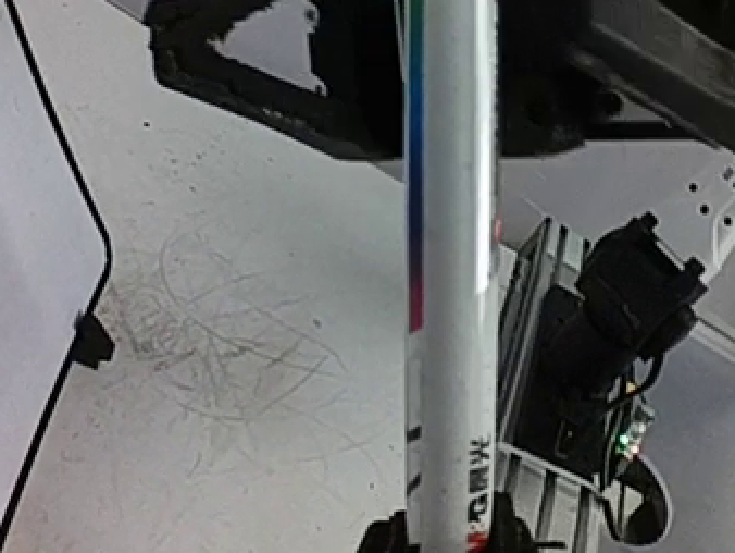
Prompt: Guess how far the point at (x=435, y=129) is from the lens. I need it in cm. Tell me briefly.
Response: In this image, the depth of the point at (x=435, y=129) is roughly 6.8 cm.

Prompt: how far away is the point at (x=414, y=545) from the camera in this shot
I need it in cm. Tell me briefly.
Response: The range from the camera to the point at (x=414, y=545) is 8.0 cm.

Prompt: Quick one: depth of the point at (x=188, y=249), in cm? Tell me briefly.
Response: From where the picture was taken, the point at (x=188, y=249) is about 52.8 cm away.

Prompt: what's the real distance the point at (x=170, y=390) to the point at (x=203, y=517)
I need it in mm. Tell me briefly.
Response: From the point at (x=170, y=390) to the point at (x=203, y=517) it is 85 mm.

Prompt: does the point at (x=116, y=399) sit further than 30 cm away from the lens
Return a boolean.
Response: true

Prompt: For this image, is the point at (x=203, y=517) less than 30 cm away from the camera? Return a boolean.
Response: false

